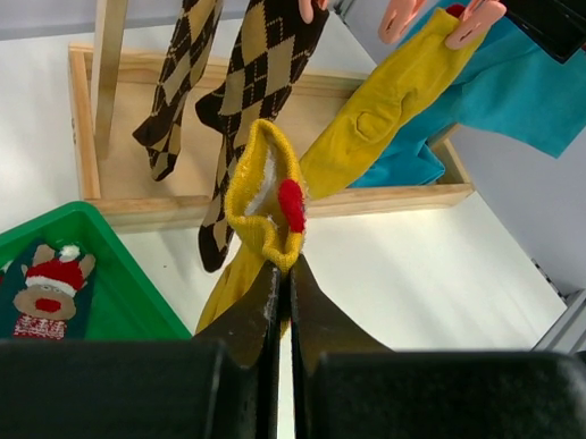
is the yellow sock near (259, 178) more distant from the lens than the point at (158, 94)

No

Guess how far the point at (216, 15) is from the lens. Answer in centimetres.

The point at (216, 15) sits about 31.2 centimetres away.

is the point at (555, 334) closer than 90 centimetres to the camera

Yes

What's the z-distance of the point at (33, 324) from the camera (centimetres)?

Estimated at 39.2 centimetres.

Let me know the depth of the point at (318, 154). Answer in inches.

I'd say 17.4 inches.

